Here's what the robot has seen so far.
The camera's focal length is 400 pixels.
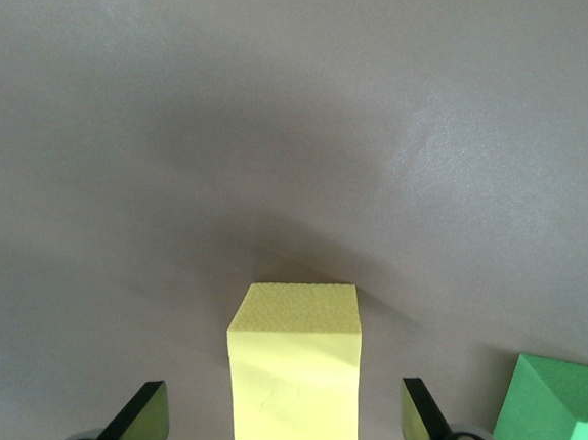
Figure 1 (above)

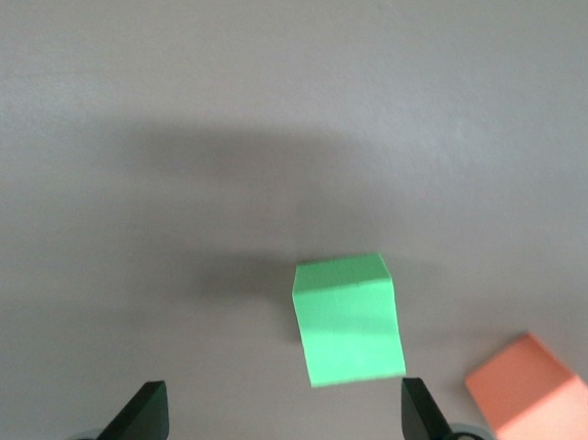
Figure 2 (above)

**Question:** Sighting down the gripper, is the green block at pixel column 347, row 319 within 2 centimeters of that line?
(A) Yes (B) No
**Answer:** (B)

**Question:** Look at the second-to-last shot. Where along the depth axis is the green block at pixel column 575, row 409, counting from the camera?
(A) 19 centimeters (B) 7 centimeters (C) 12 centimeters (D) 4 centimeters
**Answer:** (A)

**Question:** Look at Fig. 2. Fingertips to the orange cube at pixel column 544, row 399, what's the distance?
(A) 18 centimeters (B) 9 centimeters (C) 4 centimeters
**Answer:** (A)

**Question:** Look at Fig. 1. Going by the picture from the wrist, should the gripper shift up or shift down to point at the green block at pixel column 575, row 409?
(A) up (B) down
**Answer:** (B)

